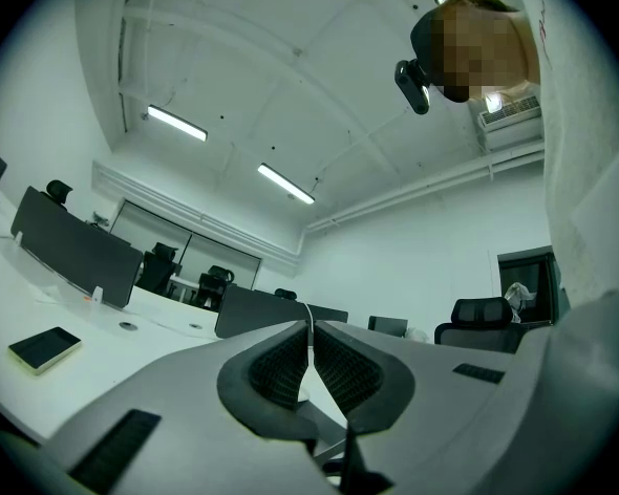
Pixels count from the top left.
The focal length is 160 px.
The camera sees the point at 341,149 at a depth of 242.4 centimeters.
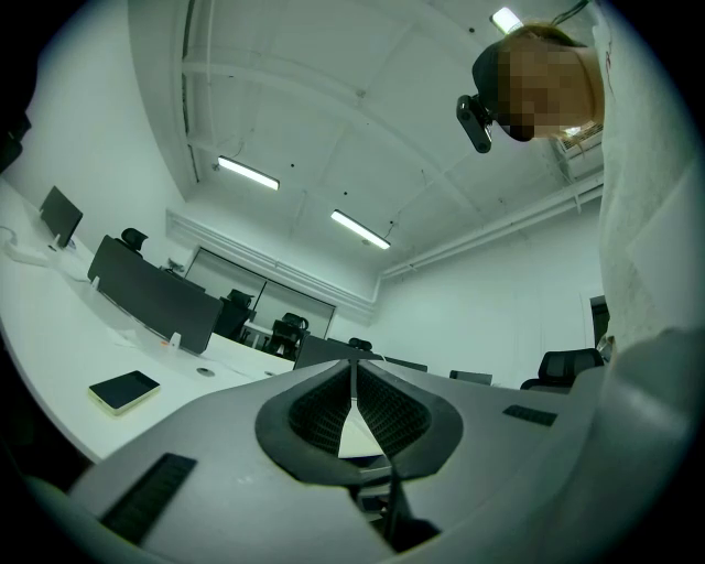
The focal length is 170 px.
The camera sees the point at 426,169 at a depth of 190.8 centimeters.
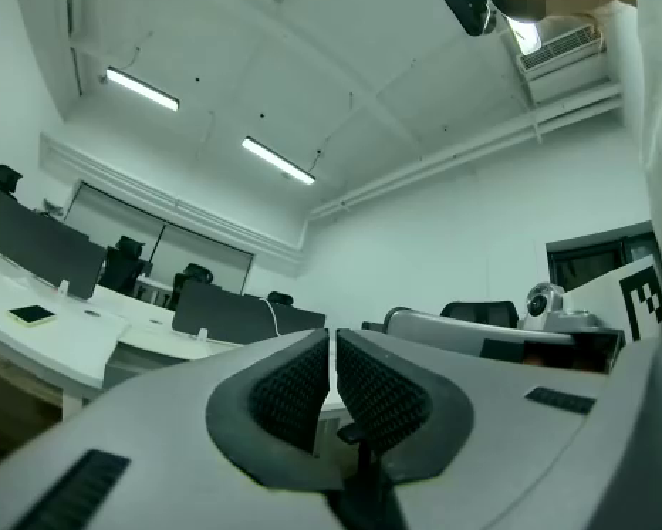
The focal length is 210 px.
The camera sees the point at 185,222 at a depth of 329.3 centimeters.
